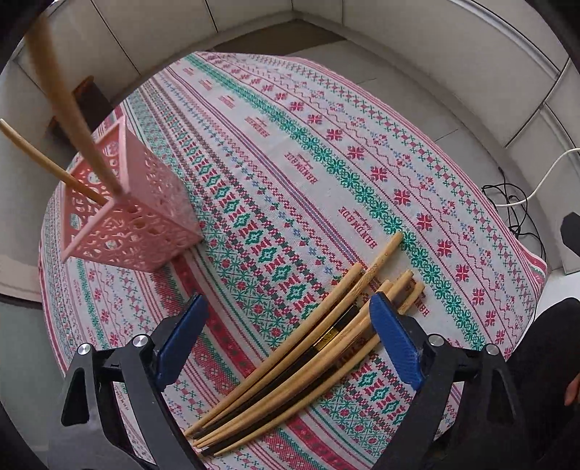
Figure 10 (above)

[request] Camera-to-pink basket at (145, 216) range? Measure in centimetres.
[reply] 11.1 cm.
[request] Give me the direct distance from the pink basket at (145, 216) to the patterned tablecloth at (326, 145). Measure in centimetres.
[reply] They're about 16.1 cm apart.
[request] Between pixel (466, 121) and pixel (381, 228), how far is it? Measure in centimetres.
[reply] roughly 64.6 cm
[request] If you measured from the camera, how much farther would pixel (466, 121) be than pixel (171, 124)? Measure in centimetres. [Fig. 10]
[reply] Roughly 22.1 cm farther from the camera.
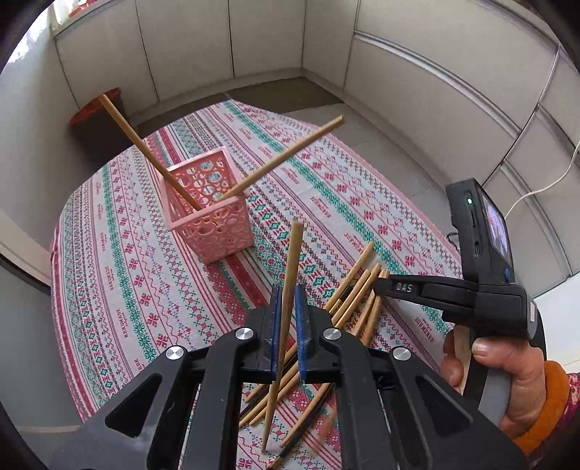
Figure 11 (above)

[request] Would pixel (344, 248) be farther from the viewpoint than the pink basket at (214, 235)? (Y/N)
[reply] Y.
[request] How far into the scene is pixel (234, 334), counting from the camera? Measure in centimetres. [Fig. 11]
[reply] About 7.6 cm from the camera.
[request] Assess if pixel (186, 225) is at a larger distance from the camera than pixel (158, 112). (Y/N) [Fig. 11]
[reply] N.
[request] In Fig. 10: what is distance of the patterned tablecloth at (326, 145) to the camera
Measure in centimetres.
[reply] Approximately 19.2 cm.
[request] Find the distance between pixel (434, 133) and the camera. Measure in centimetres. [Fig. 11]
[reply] The depth is 57.7 cm.
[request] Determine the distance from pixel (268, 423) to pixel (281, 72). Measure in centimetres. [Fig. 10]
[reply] About 37.6 cm, straight-line.
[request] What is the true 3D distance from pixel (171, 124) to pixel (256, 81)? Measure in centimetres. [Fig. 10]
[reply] roughly 12.3 cm
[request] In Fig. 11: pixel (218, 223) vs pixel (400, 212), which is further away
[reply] pixel (400, 212)
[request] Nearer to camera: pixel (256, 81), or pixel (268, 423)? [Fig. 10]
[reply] Pixel (268, 423), by the look of it.
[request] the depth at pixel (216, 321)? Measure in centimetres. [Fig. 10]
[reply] 16.1 cm, roughly.
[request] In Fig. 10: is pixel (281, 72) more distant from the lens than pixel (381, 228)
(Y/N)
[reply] Y.
